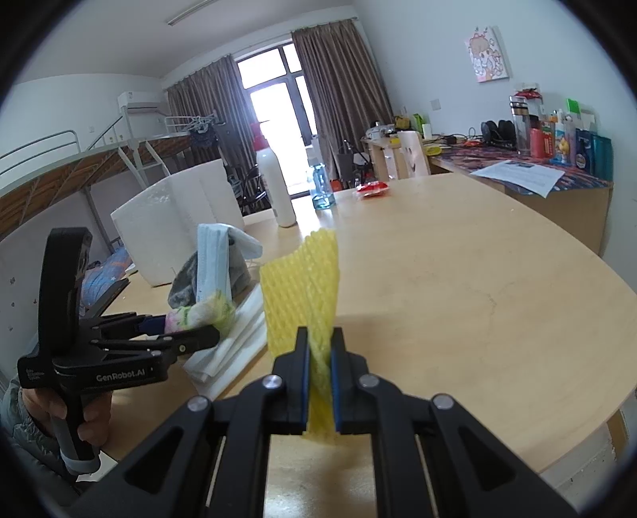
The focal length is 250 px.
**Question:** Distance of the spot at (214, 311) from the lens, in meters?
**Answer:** The camera is 0.185 meters from the spot at (214, 311).

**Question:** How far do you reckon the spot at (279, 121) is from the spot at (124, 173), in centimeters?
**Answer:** Roughly 240.8 centimeters.

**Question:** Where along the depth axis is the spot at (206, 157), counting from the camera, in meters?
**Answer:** Close to 3.390 meters.

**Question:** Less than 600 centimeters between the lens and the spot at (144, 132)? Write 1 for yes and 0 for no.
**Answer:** 1

